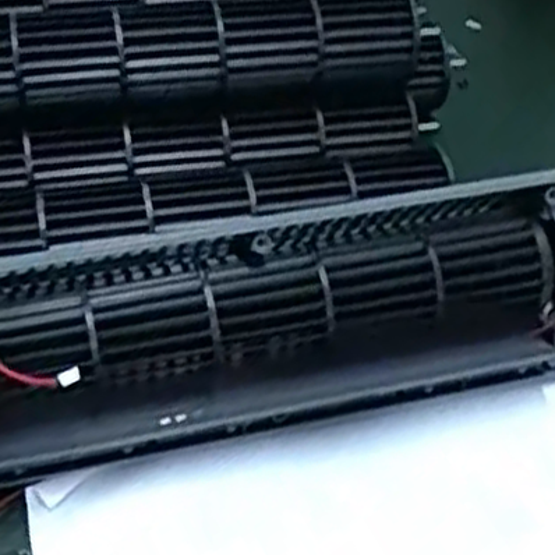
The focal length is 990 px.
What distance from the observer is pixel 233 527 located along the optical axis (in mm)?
355

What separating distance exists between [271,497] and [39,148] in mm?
179

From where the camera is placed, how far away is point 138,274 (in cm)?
37.1

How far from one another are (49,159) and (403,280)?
0.161 m

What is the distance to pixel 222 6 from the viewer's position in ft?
1.426

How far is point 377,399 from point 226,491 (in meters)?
0.069

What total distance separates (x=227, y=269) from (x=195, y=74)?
10.6 cm

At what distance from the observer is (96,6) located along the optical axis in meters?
0.418

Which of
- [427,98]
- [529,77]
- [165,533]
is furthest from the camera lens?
[529,77]

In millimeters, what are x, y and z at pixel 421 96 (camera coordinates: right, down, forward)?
(70, -87, 481)

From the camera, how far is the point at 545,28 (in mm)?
573

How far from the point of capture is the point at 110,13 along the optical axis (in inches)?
16.24

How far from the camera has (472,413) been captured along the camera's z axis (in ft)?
1.282

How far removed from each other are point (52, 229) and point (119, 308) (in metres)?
0.060

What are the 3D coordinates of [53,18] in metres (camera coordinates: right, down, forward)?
(-0.097, -0.112, 0.422)

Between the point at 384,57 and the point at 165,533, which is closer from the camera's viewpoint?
the point at 165,533

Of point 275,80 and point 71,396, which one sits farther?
point 275,80

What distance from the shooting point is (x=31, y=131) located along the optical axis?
41.8cm

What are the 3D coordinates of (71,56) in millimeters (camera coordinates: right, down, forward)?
(-86, -93, 408)

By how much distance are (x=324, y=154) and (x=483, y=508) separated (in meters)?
0.168

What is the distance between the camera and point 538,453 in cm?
38.6

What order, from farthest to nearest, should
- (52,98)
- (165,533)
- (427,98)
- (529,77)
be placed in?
(529,77) → (427,98) → (52,98) → (165,533)

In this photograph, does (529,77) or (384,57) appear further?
(529,77)
